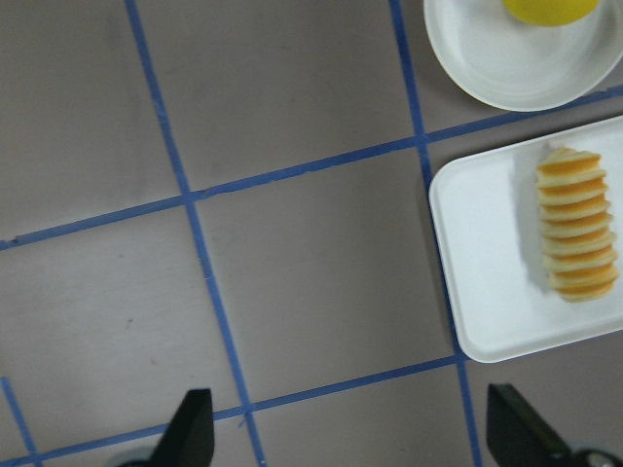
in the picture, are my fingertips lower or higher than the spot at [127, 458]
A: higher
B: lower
A
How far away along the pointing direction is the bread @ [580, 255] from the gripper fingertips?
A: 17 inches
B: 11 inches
B
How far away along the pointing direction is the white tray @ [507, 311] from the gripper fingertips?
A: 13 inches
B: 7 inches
A
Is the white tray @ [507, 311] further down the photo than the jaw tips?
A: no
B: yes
A
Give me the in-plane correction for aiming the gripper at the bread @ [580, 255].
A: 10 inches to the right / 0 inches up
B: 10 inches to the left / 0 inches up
A
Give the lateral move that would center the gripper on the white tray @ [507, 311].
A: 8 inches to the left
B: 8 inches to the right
B
